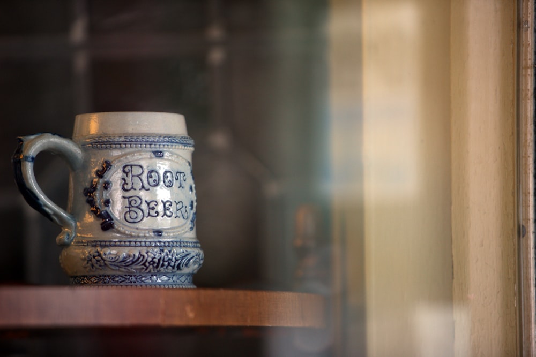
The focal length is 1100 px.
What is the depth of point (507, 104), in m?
0.789
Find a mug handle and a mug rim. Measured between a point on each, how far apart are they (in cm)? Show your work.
Mug handle: at (32, 185), depth ≈ 75.3 cm
Mug rim: at (129, 123), depth ≈ 78.7 cm
Gap in the image plane ≈ 7.7 cm
Depth gap = 78.7 - 75.3 = 3.4 cm
Distance = √(gap in the image plane² + depth gap²) = √(7.7² + 3.4²) = 8.4 cm
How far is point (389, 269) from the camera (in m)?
0.837
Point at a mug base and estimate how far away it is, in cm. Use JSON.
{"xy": [136, 280], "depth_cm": 76.8}
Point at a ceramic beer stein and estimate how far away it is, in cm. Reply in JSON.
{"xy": [120, 198], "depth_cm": 77.5}
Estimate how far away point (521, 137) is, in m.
0.778
